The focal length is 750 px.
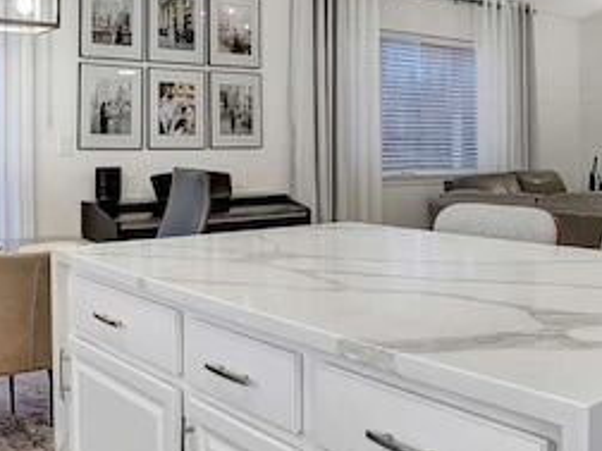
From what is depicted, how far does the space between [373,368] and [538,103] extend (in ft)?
23.0

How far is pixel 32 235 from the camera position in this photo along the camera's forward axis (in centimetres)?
468

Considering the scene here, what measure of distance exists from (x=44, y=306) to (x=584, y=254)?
202cm

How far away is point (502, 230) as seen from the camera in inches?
93.3

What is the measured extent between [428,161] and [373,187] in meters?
0.89

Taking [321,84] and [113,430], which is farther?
[321,84]

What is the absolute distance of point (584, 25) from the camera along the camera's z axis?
309 inches

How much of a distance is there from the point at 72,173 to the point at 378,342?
13.3ft

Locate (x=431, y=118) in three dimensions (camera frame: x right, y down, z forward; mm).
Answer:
(1196, -996, 6789)

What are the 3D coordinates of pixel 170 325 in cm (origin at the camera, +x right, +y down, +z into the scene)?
(-27, 20, 160)

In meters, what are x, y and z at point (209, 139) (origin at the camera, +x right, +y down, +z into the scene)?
(-0.65, -0.63, 5.35)

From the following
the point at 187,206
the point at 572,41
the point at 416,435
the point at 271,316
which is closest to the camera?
the point at 416,435

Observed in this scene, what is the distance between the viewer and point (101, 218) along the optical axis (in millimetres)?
4587

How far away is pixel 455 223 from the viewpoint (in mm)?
2536

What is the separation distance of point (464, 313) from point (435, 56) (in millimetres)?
5852

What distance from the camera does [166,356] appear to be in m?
1.62

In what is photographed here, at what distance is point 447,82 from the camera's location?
22.7ft

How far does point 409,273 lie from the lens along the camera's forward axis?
1656 mm

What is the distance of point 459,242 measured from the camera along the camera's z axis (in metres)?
2.14

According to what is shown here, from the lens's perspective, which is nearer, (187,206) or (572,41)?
(187,206)

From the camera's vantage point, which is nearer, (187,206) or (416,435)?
(416,435)

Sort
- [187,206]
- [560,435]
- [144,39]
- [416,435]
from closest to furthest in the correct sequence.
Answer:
1. [560,435]
2. [416,435]
3. [187,206]
4. [144,39]

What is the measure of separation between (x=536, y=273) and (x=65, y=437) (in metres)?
1.29
